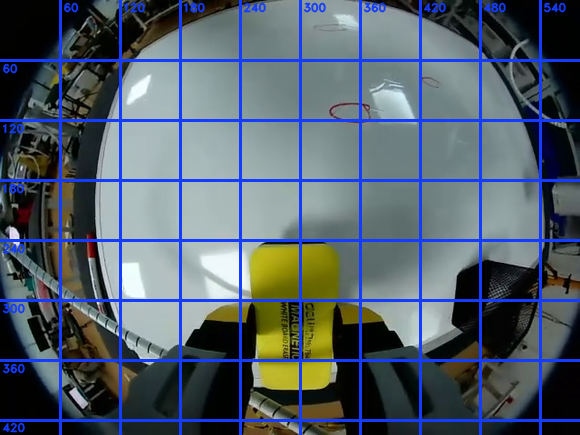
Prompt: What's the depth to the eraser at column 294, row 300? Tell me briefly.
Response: Estimated at 9.1 centimetres.

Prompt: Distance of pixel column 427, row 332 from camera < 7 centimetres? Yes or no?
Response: no

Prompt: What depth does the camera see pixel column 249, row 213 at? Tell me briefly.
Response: Roughly 15.6 centimetres from the viewpoint.

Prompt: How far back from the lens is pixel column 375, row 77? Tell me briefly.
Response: Somewhere near 15.4 centimetres.

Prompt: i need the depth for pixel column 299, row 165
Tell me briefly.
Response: Maybe 15.5 centimetres.

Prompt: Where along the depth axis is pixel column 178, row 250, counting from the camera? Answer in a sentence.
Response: It's about 15.9 centimetres away.

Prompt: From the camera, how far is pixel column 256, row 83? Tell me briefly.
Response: Somewhere near 15.9 centimetres.

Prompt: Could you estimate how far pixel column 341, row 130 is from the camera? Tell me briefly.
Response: Approximately 15.4 centimetres.

